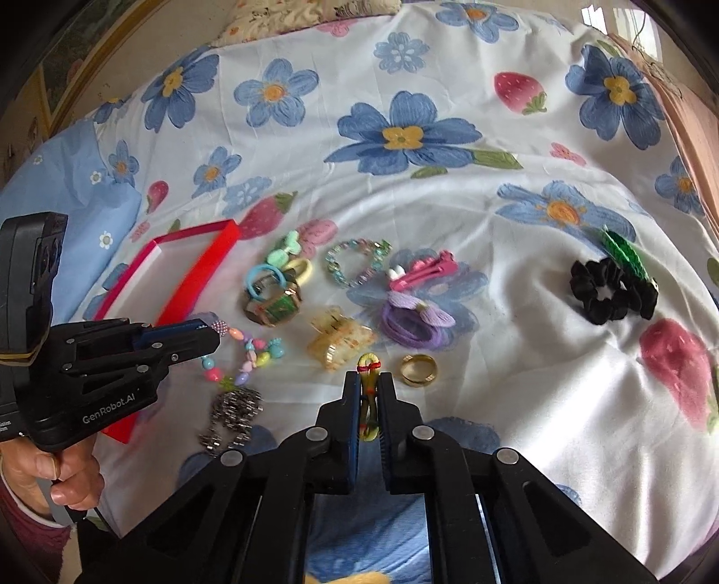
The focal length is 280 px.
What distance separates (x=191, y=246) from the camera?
34.7cm

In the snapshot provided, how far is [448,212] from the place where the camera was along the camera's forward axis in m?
0.264

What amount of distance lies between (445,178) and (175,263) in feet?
1.295

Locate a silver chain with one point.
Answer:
(234, 416)

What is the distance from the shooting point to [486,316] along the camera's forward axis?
18.3 centimetres

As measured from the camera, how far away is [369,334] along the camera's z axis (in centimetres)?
18.4

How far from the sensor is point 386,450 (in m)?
0.076

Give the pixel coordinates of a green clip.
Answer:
[625,254]

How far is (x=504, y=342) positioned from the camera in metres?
0.164

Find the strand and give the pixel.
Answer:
[252,360]

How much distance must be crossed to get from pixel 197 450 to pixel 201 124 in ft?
2.187

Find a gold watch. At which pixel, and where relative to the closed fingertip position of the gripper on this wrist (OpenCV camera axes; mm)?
[272,308], offset (-79, -36, 95)

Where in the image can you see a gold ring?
(419,369)

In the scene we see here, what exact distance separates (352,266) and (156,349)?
7.12 inches

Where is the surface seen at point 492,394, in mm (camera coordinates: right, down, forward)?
(72, 49, 139)

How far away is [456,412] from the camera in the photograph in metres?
0.139

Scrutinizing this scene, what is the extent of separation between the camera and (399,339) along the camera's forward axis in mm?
186

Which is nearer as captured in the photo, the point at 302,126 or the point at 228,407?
the point at 228,407

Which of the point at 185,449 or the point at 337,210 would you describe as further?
the point at 337,210

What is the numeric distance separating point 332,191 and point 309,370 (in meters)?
0.281

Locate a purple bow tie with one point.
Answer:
(414, 321)

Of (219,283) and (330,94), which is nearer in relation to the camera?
(219,283)

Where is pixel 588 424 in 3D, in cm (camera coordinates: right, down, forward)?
(12.2, 6.3, 10.4)
